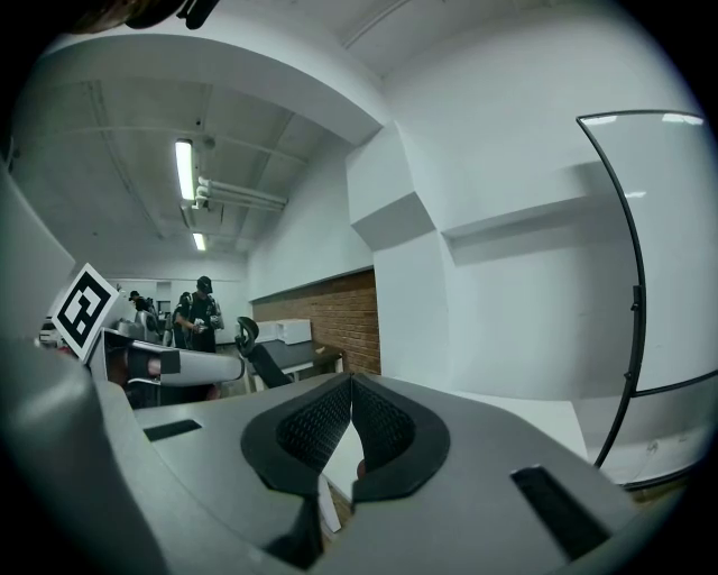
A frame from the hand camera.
> Tell me the distance from the viewpoint to the point at (323,220). Use a full sentence.
In camera coordinates, the point at (323,220) has a depth of 155.6 cm.
> Are the camera and the point at (499,194) less than 35 cm apart?
no
> From this vantage point, how far off is the point at (429,251)? Use a full sentence.
The camera's distance to the point at (429,251) comes out to 74.1 cm.
> How far from the camera would you say the point at (390,428) is? Use a full sentence.
Looking through the camera, the point at (390,428) is about 6.5 cm away.
> Could you work out the distance between the point at (499,194) and the point at (468,306)? Use a full sentence.
The real-world distance between the point at (499,194) and the point at (468,306) is approximately 52.9 cm.
> What is the depth value of the point at (283,331)? Use a full sentence.
The range from the camera to the point at (283,331) is 183.9 cm.
> Is the point at (468,306) out past 40 cm from the camera?
yes
> The point at (468,332) — depth? Use a full sentence.
The range from the camera to the point at (468,332) is 75.1 cm.
